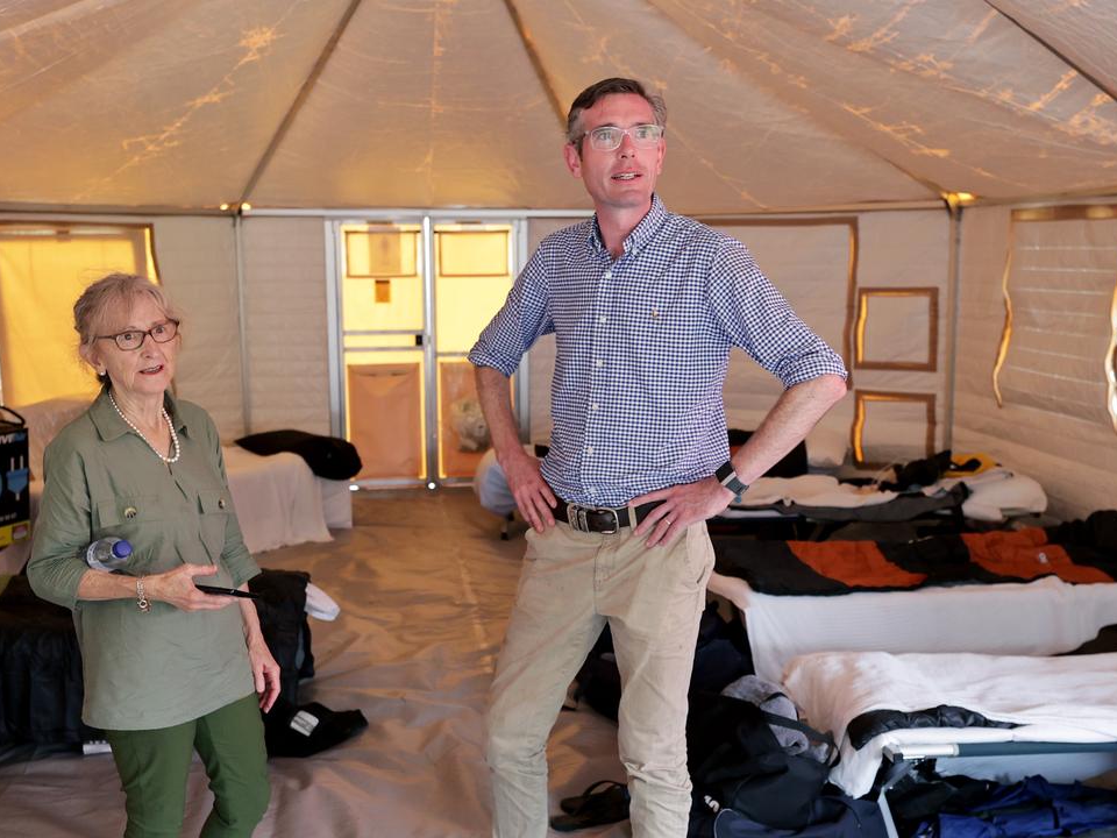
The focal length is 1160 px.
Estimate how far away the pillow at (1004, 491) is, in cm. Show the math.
Edge pixels: (961, 506), (1044, 489)
Actual span ~ 37.6 cm
Apparent span = sqrt((1044 - 961)**2 + (506 - 489)**2) = 85 px
Distance from the camera = focal length * actual span / apparent span = 1160 * 37.6 / 85 = 513.1 cm
